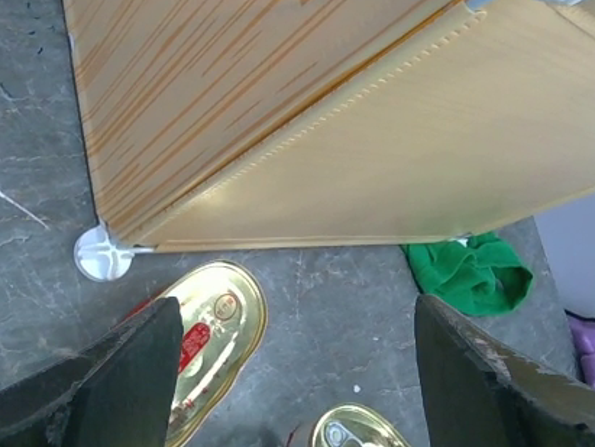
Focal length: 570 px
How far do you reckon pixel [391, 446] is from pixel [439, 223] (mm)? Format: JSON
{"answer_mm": 224}
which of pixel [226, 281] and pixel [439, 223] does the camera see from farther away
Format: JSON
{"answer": "pixel [439, 223]"}
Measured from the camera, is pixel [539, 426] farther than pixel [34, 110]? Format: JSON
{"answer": false}
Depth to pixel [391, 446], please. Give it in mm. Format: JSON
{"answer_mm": 355}
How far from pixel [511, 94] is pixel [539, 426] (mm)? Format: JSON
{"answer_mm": 206}
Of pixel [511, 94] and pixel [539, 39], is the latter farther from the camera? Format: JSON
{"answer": false}
